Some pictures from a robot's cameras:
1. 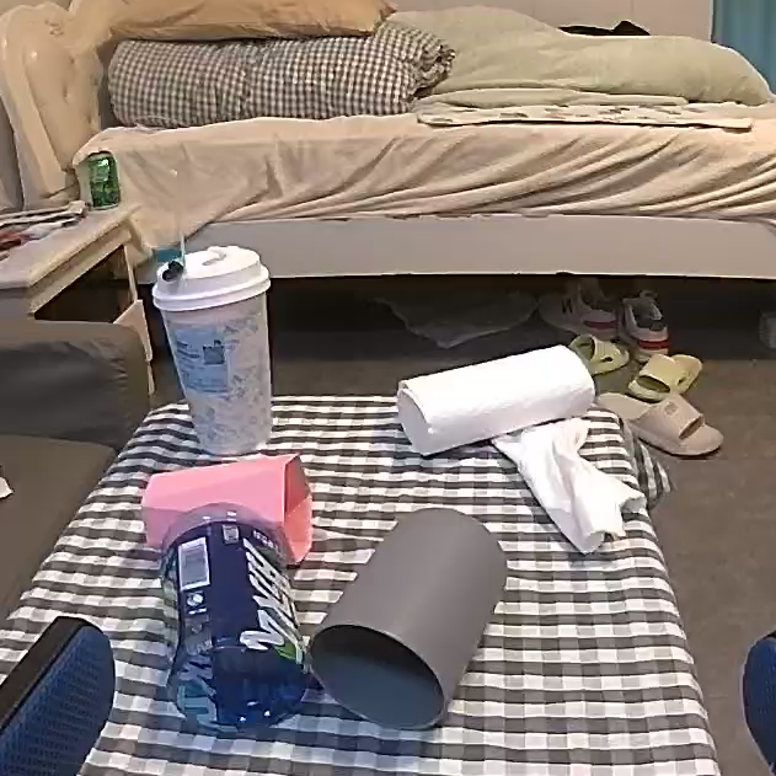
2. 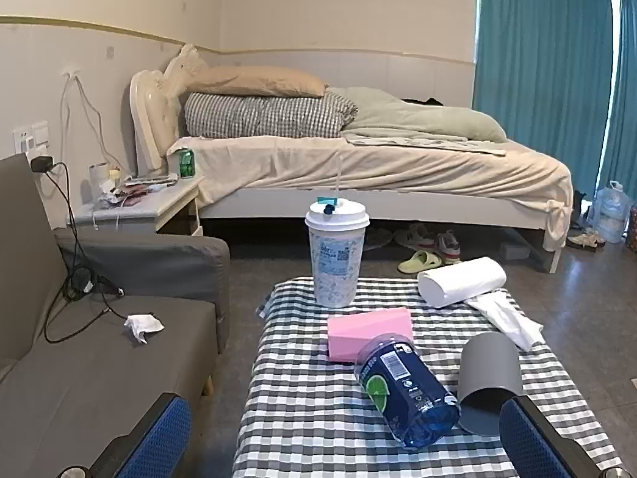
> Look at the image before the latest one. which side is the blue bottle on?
left
